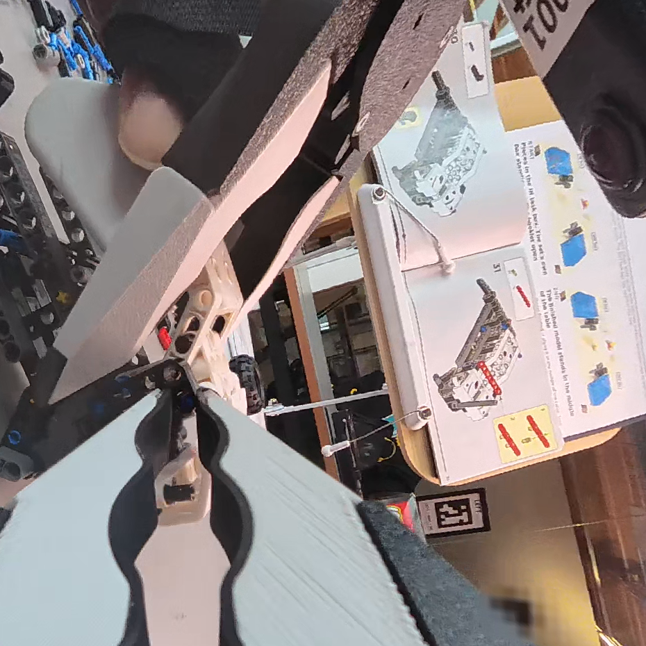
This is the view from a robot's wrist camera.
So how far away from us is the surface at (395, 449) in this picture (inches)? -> 106.4
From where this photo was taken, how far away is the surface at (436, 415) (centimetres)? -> 53.5
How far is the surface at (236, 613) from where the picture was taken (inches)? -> 2.7
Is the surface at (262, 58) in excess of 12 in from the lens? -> no
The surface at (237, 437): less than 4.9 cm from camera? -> no
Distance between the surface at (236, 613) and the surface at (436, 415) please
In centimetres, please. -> 48.1
